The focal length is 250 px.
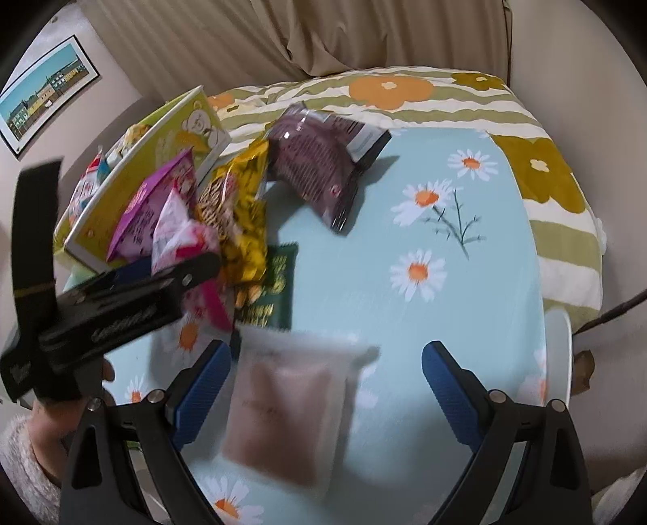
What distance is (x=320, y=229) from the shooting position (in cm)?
20.9

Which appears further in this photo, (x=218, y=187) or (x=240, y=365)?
(x=218, y=187)

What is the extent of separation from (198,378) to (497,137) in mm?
704

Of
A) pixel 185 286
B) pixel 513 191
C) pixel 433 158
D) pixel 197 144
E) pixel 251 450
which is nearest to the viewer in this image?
pixel 251 450

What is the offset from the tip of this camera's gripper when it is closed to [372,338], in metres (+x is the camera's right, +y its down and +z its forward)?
(0.030, 0.003, 0.024)

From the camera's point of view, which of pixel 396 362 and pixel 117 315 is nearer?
pixel 117 315

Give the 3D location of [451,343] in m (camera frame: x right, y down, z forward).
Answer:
(0.078, 0.042, 0.134)

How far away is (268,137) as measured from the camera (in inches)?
7.18

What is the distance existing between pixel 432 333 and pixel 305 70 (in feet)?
4.131

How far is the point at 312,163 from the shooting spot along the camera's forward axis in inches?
7.18

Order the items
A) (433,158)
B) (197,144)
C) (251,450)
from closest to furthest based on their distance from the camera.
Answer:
(251,450) < (433,158) < (197,144)

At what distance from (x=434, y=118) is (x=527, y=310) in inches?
25.21

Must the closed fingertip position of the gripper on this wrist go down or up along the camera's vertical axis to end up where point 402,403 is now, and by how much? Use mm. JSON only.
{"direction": "down", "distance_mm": 38}

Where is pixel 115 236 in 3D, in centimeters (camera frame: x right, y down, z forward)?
(-19.3, -3.7, 16.7)

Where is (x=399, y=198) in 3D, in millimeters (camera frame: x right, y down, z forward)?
(65, -67, 201)

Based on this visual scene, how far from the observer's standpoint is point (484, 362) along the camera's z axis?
0.395 feet

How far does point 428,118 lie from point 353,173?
1.824 feet

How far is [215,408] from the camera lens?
156mm

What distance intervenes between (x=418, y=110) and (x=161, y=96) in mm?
1599

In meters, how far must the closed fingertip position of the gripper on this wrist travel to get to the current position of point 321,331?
0.036

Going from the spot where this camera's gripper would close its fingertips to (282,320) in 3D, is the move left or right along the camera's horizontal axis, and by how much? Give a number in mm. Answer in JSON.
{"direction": "left", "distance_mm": 31}

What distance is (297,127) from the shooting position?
6.89 inches

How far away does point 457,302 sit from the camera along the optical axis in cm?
14.6

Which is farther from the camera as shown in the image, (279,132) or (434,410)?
(279,132)

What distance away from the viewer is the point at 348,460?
0.385 ft

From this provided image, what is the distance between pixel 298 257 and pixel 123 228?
0.535ft

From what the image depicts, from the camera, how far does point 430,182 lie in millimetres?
200
